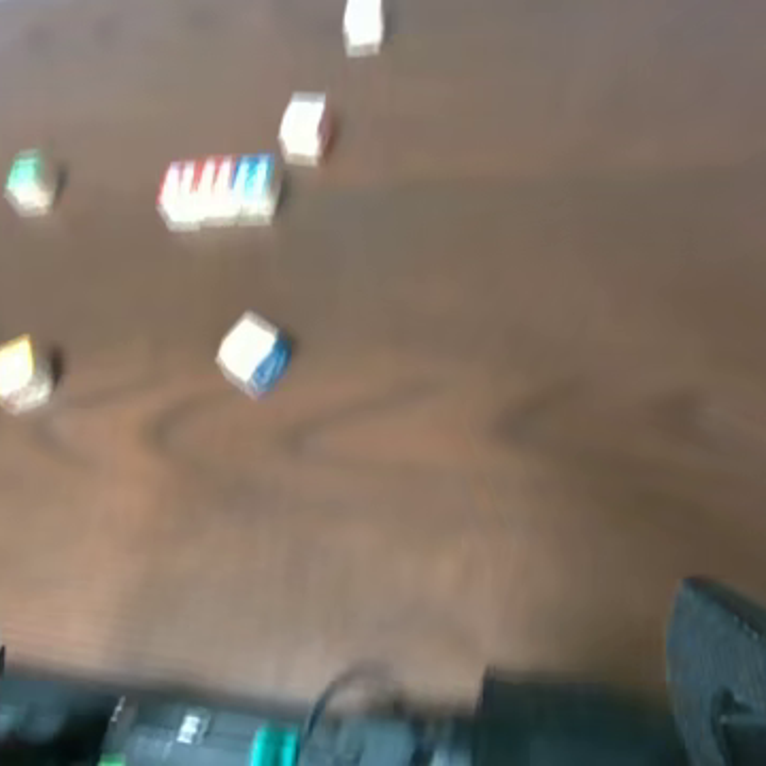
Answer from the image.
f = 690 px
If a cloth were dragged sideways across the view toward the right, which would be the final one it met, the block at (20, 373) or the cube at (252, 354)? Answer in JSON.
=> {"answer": "the cube"}
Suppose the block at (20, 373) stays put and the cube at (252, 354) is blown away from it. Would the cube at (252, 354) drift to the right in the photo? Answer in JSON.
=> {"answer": "yes"}
